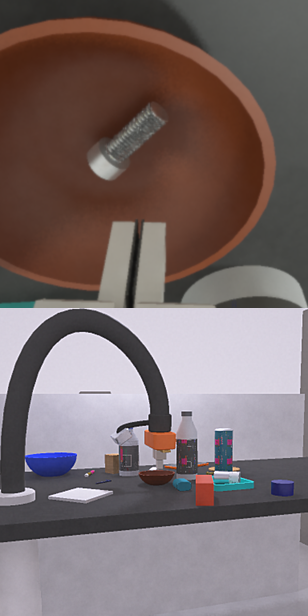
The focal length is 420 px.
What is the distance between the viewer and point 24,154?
13.8 centimetres

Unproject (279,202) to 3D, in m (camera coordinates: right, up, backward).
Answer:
(0.049, -0.019, -0.161)

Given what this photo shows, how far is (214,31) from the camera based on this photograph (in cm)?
11.8

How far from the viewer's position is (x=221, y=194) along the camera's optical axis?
13.5 cm

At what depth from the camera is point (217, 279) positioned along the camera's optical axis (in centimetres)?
18.4

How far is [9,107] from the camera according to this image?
0.410ft

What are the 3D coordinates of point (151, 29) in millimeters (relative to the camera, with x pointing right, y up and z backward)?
(-1, 26, -88)

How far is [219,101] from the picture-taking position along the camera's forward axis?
4.56 inches

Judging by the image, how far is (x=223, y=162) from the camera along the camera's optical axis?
0.432ft

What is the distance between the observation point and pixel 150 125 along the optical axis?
0.401ft

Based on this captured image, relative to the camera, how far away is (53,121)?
0.13 meters
